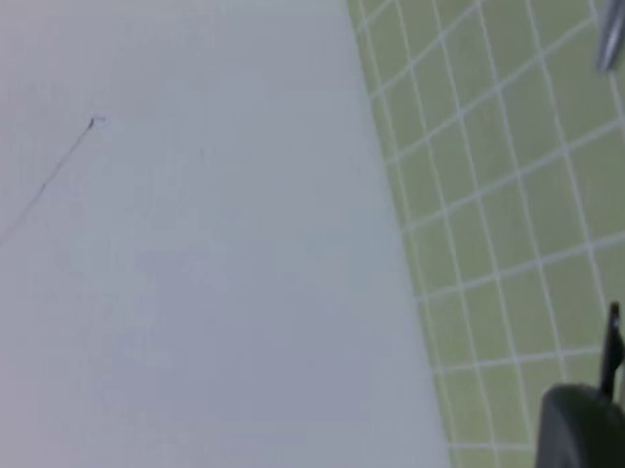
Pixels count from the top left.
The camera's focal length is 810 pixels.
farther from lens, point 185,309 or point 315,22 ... point 315,22
